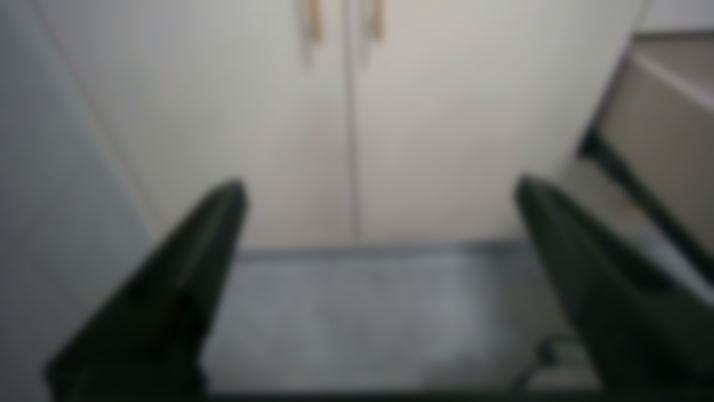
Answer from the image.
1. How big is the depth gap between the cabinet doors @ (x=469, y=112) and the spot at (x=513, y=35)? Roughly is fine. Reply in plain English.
The cabinet doors @ (x=469, y=112) is 0.09 metres farther back.
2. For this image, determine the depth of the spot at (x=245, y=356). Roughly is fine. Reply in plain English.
0.77 metres, roughly.
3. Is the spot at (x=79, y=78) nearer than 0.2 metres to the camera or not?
no
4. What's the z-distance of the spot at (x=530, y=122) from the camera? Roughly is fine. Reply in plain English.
Around 0.62 metres.
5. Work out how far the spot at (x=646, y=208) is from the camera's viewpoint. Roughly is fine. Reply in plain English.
I'd estimate 0.53 metres.
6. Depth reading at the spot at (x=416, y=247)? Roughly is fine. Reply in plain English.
It's 0.94 metres away.
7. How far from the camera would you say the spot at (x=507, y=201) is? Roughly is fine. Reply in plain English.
It's roughly 0.75 metres from the lens.
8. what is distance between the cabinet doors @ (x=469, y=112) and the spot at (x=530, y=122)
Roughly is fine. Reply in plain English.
Just about 0.11 metres.
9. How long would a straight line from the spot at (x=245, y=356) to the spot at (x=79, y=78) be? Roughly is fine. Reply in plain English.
About 0.59 metres.
